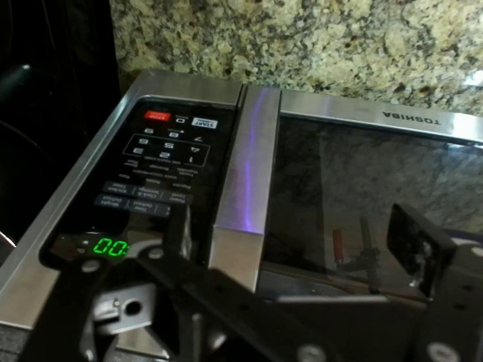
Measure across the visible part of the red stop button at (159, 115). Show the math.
True size ~ 2.1 cm
Endpoints: (144, 114), (170, 117)
Size in the image = sqrt((170 - 144)**2 + (117 - 114)**2) = 26 px
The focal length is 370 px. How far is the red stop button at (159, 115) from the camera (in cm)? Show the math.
Depth = focal length * true size / size in the image = 370 * 2.1 / 26 = 29.9 cm
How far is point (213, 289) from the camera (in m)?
0.091
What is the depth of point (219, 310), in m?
0.084
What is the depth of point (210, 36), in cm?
35.0
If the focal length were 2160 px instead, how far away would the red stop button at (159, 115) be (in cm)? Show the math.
Depth = focal length * true size / size in the image = 2160 * 2.1 / 26 = 174.5 cm
